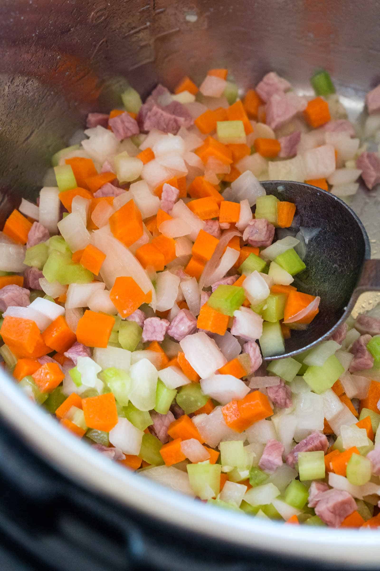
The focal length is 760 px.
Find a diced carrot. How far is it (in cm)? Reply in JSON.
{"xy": [127, 224], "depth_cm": 23.6}
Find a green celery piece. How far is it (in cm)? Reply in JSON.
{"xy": [323, 374], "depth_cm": 23.5}
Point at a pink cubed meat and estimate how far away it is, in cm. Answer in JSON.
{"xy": [307, 447], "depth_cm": 22.5}
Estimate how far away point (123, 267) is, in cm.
23.5
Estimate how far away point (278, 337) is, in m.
0.238
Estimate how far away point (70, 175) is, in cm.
25.6
